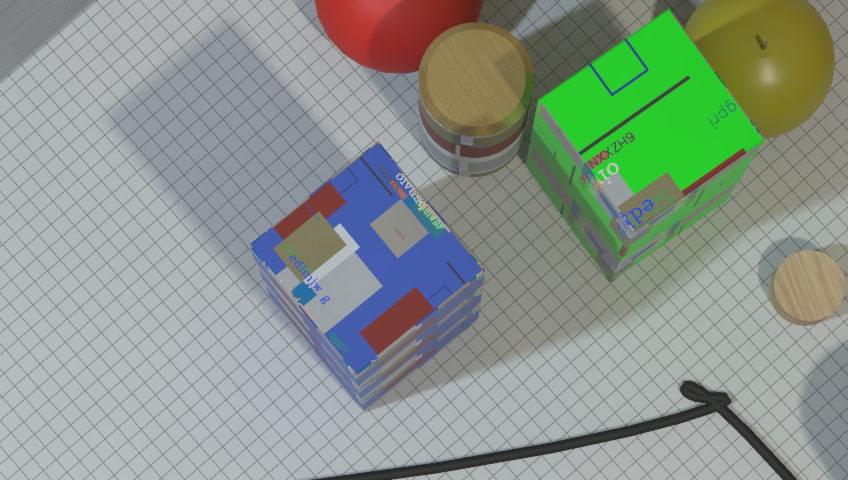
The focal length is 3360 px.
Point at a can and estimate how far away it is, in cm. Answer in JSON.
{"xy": [474, 98], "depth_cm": 152.5}
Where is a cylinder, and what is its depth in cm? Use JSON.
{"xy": [807, 287], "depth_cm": 162.5}
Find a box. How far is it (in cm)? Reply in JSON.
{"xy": [370, 276], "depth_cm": 144.1}
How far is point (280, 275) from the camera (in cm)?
144.1
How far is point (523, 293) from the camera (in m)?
1.648
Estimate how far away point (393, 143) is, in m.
1.658
